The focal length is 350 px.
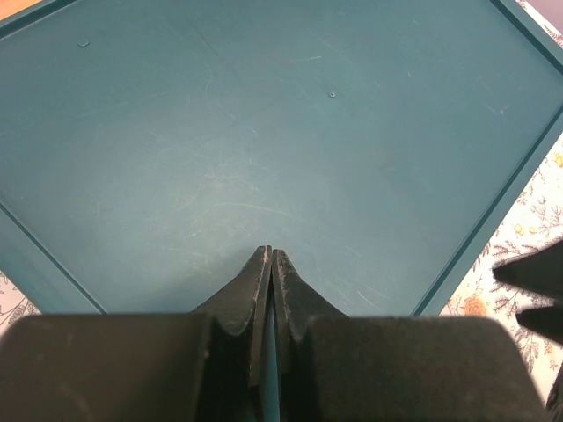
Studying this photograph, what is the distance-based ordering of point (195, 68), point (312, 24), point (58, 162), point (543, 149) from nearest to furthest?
point (58, 162), point (195, 68), point (312, 24), point (543, 149)

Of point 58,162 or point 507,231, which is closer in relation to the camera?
point 58,162

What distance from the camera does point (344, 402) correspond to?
0.093 feet

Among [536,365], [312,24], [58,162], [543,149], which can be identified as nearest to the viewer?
[58,162]

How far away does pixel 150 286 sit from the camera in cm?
13.8

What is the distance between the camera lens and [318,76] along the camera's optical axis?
183 millimetres

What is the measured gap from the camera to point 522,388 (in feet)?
0.096

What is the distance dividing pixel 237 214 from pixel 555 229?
17.16 inches

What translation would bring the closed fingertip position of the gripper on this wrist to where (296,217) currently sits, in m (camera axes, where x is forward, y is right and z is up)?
(0.012, 0.011, 0.016)

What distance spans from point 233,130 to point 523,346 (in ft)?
1.275

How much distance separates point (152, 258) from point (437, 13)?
22.4cm

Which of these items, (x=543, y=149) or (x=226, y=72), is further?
(x=543, y=149)

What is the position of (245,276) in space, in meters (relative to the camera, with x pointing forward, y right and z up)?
(0.106, -0.009, -0.019)

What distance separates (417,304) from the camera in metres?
0.166

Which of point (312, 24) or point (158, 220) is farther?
point (312, 24)

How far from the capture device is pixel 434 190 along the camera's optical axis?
0.606 ft

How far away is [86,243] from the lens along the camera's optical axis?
136 millimetres

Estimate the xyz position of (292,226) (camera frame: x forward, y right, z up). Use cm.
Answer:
(16.0, 0.8, -0.6)

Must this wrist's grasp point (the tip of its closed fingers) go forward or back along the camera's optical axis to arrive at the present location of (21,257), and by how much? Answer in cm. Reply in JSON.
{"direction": "back", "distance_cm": 2.0}

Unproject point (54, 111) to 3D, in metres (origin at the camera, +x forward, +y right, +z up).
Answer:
(0.144, -0.093, 0.044)

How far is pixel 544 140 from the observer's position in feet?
0.696

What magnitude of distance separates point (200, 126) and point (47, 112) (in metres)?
0.063

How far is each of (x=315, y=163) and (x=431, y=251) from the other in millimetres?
74

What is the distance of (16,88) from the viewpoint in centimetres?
14.2

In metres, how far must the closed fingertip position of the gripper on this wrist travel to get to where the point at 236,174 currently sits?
0.041

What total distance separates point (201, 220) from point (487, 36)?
0.219 meters

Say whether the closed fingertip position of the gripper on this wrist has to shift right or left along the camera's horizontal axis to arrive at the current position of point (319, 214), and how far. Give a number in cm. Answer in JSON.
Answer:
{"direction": "right", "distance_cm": 2.3}
